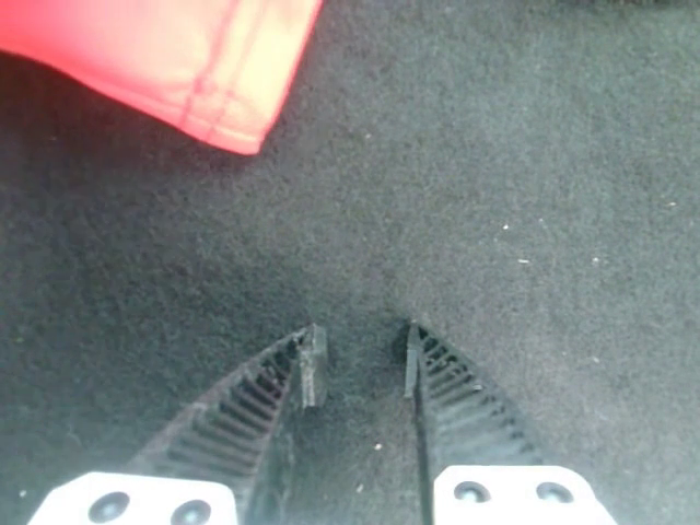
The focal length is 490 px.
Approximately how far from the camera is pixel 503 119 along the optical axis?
140mm

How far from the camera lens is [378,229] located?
0.135 meters

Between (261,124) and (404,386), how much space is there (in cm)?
7.9

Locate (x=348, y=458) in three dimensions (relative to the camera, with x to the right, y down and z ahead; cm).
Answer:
(-0.4, 5.2, 13.2)

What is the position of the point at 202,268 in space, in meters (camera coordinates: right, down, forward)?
(-0.042, 0.001, 0.130)

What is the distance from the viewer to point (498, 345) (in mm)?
137

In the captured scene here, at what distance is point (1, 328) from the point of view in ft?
0.408

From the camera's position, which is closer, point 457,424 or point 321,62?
point 457,424

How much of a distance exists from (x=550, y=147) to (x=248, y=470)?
11.4cm

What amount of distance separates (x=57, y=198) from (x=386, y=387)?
99 millimetres

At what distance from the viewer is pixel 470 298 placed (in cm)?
13.7

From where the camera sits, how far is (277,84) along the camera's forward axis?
124 millimetres

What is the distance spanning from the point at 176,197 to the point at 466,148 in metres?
0.080

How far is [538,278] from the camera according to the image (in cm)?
13.9

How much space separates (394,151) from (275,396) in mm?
72

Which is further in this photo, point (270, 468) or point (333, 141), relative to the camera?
point (333, 141)

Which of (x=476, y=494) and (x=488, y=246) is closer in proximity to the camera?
(x=476, y=494)

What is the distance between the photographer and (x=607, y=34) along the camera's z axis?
0.139 meters

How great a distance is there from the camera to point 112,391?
4.98 inches

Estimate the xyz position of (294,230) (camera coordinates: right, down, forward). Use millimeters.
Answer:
(-18, -9, 133)

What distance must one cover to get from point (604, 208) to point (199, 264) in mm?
114
